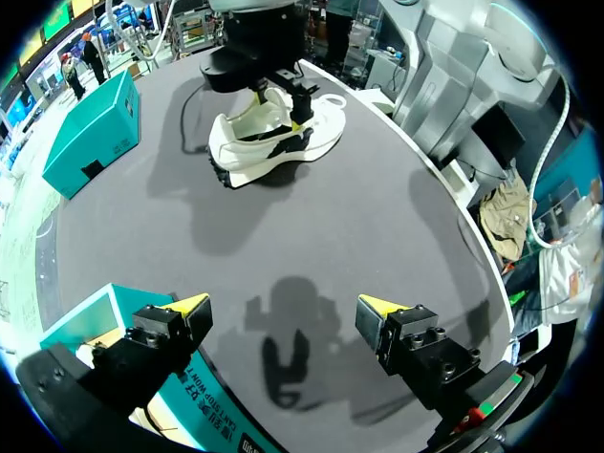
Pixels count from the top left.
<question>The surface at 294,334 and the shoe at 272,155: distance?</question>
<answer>28.3 centimetres</answer>
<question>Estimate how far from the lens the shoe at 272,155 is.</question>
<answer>31.8 centimetres</answer>
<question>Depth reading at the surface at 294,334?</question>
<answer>26.2 centimetres</answer>
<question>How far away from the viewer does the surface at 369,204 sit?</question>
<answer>36.0 centimetres</answer>
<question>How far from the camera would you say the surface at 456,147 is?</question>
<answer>68.9 centimetres</answer>
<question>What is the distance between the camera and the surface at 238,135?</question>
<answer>31.6 centimetres</answer>
